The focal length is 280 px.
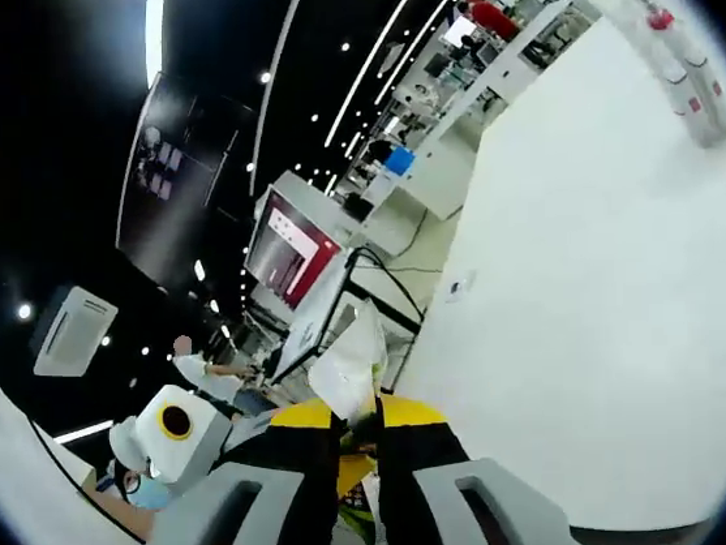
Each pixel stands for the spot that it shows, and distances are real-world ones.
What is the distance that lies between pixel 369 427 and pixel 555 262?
0.319 meters

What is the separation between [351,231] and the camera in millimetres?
4551

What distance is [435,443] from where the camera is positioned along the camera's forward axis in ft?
0.238

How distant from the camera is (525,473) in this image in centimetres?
15.8

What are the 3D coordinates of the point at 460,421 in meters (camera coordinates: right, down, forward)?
(0.116, 0.175, 0.276)

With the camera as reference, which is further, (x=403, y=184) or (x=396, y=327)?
(x=403, y=184)

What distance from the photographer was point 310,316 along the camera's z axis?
0.585 meters

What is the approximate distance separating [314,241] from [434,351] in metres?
0.359

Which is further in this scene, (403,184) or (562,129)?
(403,184)

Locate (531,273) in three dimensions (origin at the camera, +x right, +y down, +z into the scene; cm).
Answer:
(22.7, 0.0, 32.4)

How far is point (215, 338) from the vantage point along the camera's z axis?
166.94 inches

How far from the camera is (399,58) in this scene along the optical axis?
479.4 cm

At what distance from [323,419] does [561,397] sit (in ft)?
0.732

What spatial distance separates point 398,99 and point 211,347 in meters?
6.483

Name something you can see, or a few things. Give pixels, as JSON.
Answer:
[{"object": "pouch", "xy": [353, 363]}]

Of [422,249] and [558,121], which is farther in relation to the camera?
[422,249]

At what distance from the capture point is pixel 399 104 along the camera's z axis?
548.6cm

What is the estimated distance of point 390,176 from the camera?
129.50 inches
